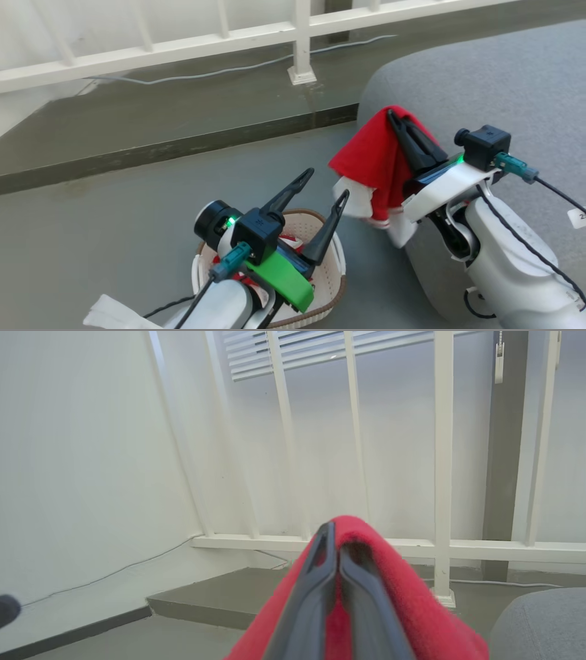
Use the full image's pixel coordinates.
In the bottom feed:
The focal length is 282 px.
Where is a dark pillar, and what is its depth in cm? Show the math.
Position in the image: (504, 473)
Edge pixels: (490, 419), (521, 422)
Span in the image = sqrt((521 - 490)^2 + (422 - 419)^2) = 31 px
Real span ≈ 8.3 cm
Distance from the camera = focal length * real span / span in the image = 282 * 8.3 / 31 = 75.5 cm
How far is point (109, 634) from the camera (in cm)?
96.2
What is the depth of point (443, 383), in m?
0.614
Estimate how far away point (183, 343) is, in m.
0.861
